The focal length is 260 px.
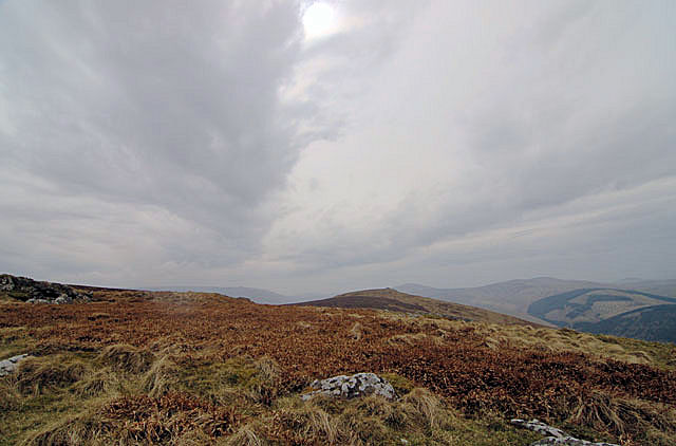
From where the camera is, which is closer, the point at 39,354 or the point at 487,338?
the point at 39,354

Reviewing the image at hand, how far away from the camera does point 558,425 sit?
5.76m

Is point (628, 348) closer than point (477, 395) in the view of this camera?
No

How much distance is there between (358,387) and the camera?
7.11m

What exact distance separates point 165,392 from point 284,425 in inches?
166

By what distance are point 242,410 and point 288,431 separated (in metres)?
2.25

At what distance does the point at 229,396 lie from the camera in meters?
7.05

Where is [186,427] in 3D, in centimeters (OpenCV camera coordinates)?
(-271, 365, 465)

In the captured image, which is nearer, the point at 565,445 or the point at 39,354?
the point at 565,445

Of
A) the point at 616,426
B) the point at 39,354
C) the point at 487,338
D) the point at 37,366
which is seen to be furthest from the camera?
the point at 487,338

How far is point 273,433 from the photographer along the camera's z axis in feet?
15.2

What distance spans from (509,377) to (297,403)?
6.14 meters

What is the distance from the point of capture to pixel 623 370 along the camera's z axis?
28.4 ft

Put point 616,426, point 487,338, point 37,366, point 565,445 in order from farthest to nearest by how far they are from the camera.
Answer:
point 487,338
point 37,366
point 616,426
point 565,445

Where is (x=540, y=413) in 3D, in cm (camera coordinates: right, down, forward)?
(475, 448, 611)

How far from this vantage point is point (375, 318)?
71.1 feet

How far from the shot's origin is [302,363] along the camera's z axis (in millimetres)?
9680

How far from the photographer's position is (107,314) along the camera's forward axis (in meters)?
17.2

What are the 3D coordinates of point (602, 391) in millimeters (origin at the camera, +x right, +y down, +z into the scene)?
(6491, 4133, 6383)

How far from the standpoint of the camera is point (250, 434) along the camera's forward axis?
448 cm

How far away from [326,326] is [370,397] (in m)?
11.2

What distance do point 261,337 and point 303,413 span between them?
8.92 metres

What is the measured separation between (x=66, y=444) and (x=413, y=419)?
260 inches
